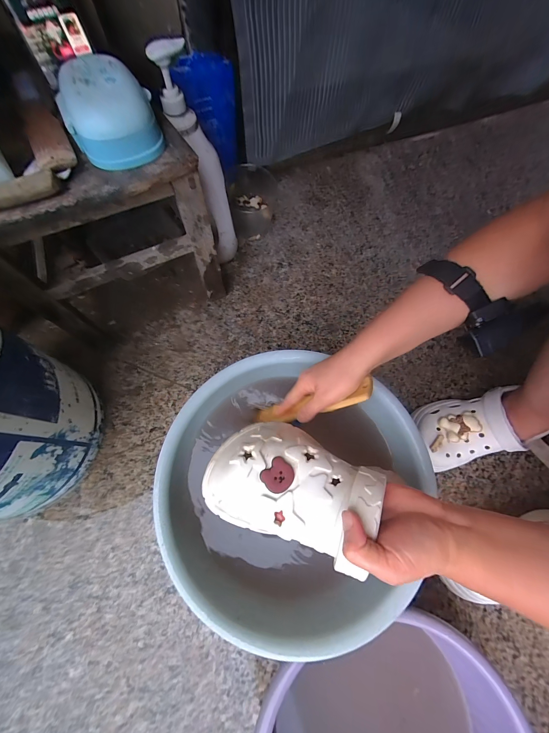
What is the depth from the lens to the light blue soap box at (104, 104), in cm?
30.8
